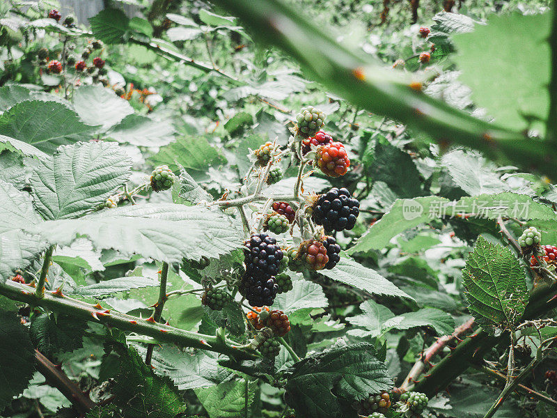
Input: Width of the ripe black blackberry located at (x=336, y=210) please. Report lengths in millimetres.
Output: It measures about 20 millimetres.
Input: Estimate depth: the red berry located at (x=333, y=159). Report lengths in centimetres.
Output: I'd say 27.1 centimetres.
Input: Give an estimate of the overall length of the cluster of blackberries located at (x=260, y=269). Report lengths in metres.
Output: around 0.032 metres
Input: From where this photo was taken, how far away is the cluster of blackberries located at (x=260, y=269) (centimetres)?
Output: Roughly 25.0 centimetres from the viewpoint.
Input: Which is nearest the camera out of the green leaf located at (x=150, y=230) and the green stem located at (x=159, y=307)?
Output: The green leaf, I think.
